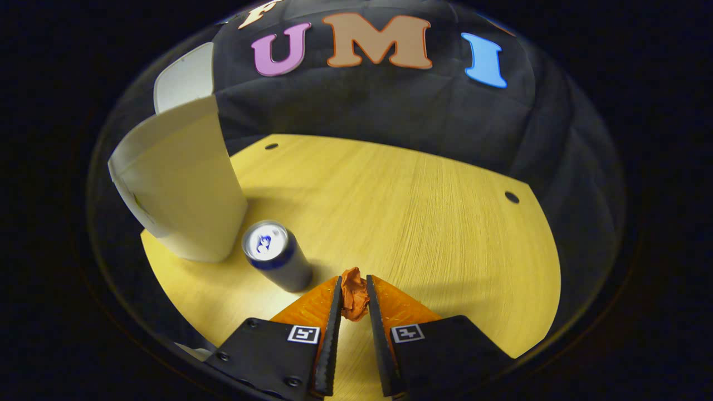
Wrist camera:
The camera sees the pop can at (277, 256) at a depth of 0.16 meters.
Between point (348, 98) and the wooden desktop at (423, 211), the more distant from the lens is point (348, 98).
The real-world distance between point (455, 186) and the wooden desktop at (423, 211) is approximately 0.16 meters.
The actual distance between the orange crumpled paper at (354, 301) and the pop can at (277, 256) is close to 0.08 meters.
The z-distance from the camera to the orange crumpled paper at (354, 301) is 0.12 meters.
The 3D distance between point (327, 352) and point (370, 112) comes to 0.67 meters.
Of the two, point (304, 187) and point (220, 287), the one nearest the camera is point (220, 287).
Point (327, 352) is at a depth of 0.06 meters.
